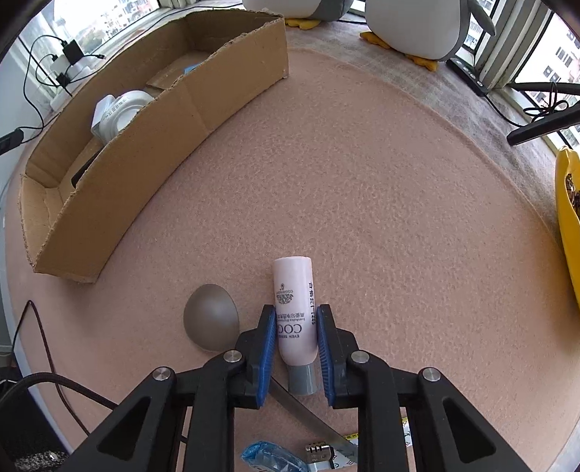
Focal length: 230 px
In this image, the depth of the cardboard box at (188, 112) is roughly 5 in.
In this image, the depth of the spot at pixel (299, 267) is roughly 4 in.
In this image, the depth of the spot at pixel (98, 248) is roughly 5 in.
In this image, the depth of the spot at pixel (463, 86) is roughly 7 in.
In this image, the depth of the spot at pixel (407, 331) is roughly 5 in.
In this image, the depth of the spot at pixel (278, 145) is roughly 6 in.
